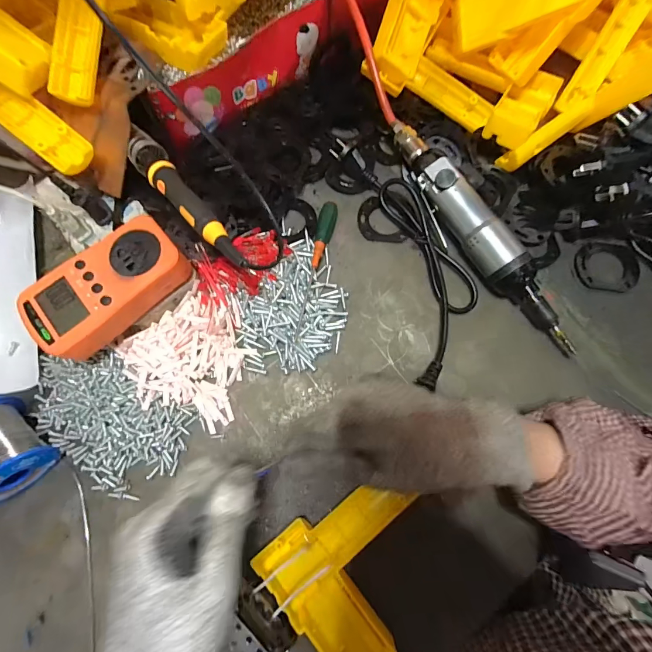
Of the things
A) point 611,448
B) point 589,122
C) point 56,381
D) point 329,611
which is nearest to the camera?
point 611,448

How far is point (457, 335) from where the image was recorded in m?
0.333

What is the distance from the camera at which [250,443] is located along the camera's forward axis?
313 millimetres

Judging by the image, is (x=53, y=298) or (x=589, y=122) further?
(x=589, y=122)

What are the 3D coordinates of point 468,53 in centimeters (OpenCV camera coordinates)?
(15.1, -28.9, 37.3)

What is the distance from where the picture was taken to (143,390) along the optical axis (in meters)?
0.317

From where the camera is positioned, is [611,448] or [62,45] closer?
[611,448]

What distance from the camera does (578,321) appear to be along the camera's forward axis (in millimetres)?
337

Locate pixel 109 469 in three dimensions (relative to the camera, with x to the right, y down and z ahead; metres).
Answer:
(-0.188, 0.125, 0.305)

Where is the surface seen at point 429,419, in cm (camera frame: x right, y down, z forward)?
(6.5, 5.9, 22.0)

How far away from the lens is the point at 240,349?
328 millimetres

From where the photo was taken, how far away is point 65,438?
12.31 inches

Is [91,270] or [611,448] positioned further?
[91,270]

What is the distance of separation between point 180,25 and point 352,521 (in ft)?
1.594

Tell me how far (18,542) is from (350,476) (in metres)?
0.295

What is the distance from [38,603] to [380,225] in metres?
0.442

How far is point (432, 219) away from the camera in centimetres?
34.3

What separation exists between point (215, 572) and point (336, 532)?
12.4 centimetres

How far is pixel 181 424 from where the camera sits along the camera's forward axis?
31.5 cm

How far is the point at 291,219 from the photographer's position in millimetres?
368

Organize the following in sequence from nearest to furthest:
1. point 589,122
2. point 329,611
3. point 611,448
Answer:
point 611,448
point 329,611
point 589,122

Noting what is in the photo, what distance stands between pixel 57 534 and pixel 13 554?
4.0cm

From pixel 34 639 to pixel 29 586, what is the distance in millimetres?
39
